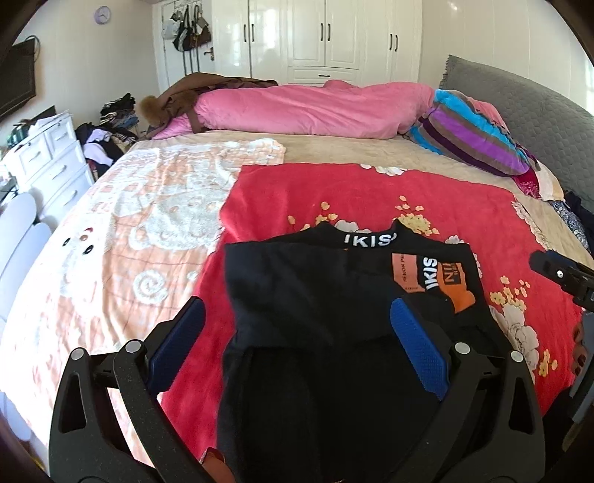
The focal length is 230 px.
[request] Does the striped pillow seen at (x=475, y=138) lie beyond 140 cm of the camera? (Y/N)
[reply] N
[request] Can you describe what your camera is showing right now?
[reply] I see a bedroom with a large bed covered in colorful blankets, a folded black garment lying on it, and white cabinets along the back wall.
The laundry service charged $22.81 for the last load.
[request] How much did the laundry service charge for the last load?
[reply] The laundry service charged $22.81 for the last load.
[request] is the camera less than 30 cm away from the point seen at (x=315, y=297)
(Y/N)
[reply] Y
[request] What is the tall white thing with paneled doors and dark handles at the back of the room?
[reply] A wardrobe or set of cabinets
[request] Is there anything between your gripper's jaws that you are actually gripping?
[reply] No, the jaws in front of me are open and don't appear to be gripping anything.
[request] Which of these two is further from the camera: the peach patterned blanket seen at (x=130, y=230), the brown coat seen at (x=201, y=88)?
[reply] The brown coat
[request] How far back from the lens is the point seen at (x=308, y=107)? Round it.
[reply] Roughly 71 cm
